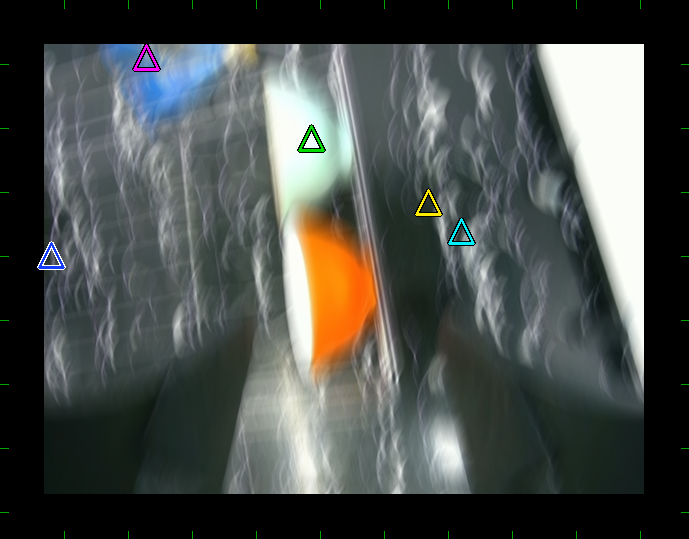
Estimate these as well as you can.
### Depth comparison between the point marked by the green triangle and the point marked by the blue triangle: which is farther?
the point marked by the blue triangle

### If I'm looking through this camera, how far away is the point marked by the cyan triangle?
0.348 m

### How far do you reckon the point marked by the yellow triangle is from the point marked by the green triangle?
0.145 m

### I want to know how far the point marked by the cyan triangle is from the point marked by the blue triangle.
0.469 m

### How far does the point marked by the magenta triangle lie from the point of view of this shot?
0.311 m

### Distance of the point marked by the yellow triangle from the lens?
0.357 m

